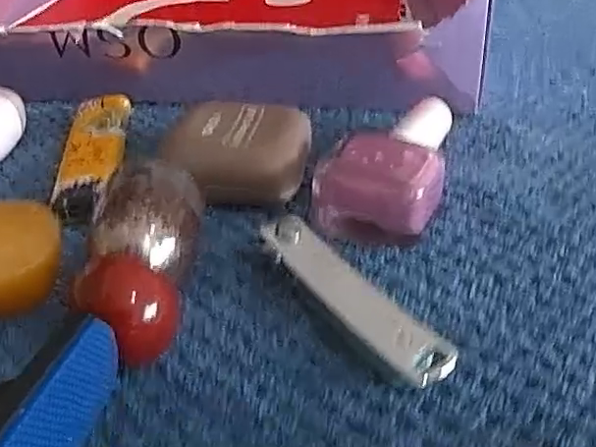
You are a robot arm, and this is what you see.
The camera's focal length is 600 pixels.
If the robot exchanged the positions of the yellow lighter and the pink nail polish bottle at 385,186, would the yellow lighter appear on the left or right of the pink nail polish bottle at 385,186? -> right
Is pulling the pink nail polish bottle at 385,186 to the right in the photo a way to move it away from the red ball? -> yes
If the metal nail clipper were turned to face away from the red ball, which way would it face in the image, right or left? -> right
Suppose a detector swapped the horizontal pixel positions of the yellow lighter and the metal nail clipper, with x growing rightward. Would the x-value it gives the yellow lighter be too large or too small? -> too large
